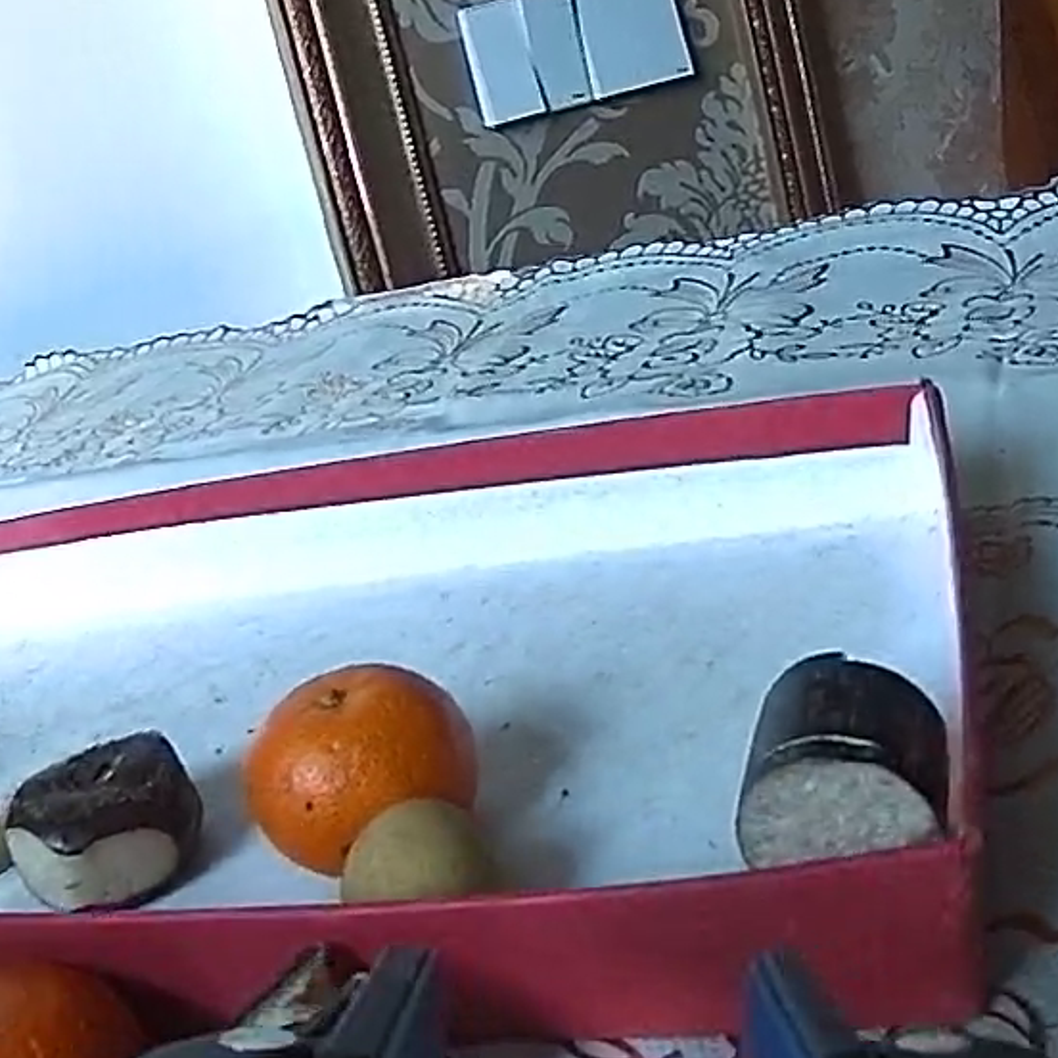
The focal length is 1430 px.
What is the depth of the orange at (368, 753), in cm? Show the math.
Actual span ~ 4.4 cm
Edge pixels: (251, 815), (458, 707)
Apparent span = sqrt((458 - 251)**2 + (815 - 707)**2) = 233 px
Distance = focal length * actual span / apparent span = 1430 * 4.4 / 233 = 27.0 cm
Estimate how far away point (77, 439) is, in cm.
63.7
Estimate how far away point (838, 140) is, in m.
1.165
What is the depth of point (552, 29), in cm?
97.3
